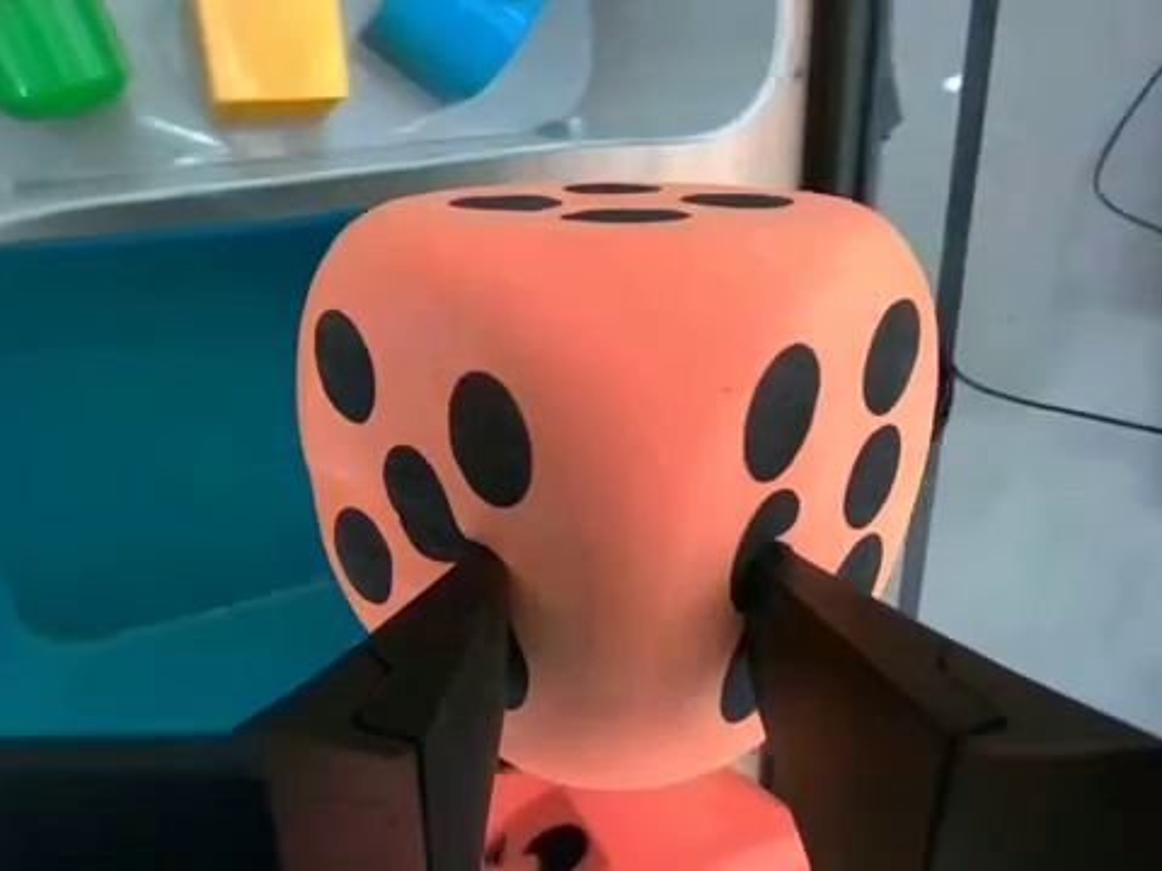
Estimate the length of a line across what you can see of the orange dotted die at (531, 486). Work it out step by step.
Physical size ≈ 9.6 cm
Edges: (313, 486), (918, 486)
Apparent size = 918 - 313 = 605 px
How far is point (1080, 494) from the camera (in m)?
1.799
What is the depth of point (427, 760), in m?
0.061
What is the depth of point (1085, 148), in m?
1.493
